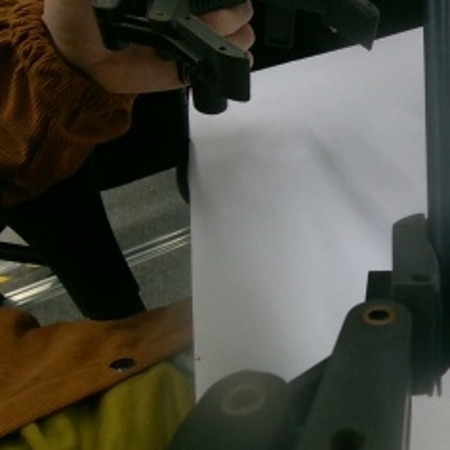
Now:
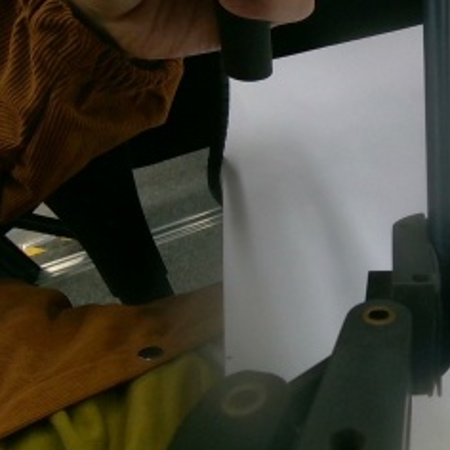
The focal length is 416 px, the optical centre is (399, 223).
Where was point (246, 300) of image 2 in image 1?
[215, 304]
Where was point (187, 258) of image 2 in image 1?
[161, 278]
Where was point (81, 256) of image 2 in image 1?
[48, 282]
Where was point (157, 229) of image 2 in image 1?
[129, 251]
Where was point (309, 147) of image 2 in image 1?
[274, 159]
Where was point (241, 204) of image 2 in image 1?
[208, 216]
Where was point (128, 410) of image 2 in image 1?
[101, 420]
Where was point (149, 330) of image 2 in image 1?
[121, 343]
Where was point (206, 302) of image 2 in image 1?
[179, 314]
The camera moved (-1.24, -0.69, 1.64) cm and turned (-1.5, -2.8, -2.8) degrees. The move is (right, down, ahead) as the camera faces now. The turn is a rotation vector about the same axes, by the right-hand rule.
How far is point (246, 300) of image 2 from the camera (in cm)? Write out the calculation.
In image 1: (215, 304)
Lens distortion: small
Corrected for the turn = (215, 304) rotated by (1.5, 2.8, 2.8) degrees = (236, 283)
Shift in y = 283 - 300 = -17 px
Pixels from centre = 283 - 223 = 60 px
Depth = (focal length * move down - pixels from centre * move ahead) / shift = (416 * (-0.69) - 60 * 1.64) / (-17) = (-287.04 - 98.4) / (-17) = -385.44 / (-17) = 22.7 cm
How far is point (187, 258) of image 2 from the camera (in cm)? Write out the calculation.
In image 1: (161, 278)
Lens distortion: small
Corrected for the turn = (161, 278) rotated by (1.5, 2.8, 2.8) degrees = (186, 255)
Shift in y = 255 - 258 = -3 px, too small to triangulate
Depth by eye ~ 121.3 cm
